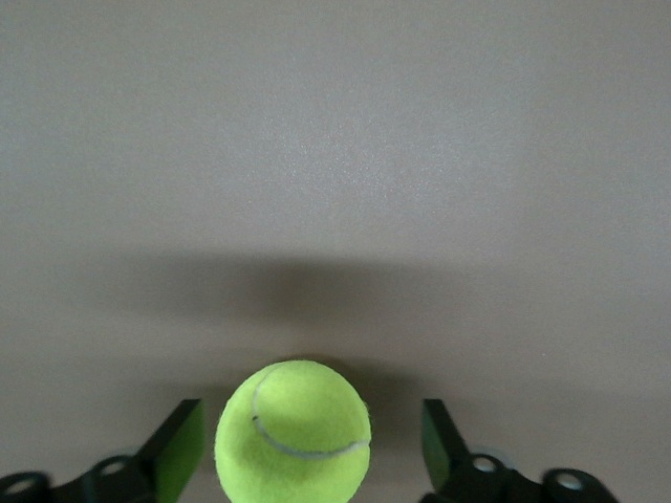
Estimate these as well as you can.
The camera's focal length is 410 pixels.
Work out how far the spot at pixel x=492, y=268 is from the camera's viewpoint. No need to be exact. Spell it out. eight inches
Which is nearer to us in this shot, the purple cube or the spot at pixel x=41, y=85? purple cube not visible
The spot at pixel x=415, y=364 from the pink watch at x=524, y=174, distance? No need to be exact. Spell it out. not in frame
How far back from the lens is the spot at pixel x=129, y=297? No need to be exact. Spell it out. eight inches
